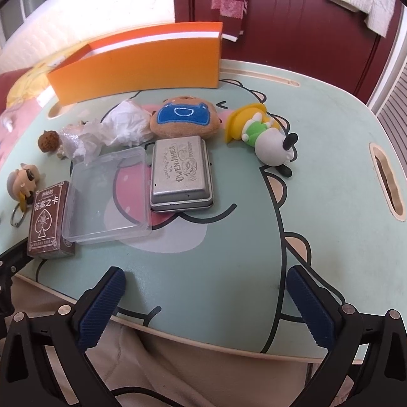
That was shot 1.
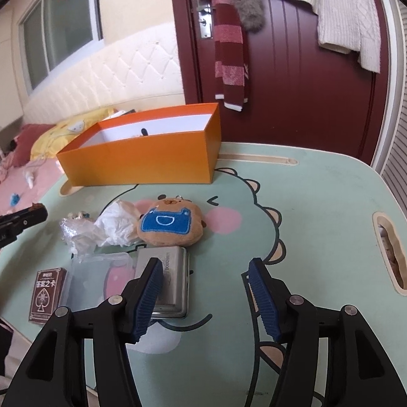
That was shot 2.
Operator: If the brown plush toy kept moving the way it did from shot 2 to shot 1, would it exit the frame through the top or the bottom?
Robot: The top
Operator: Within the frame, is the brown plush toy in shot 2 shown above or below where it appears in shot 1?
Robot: Below
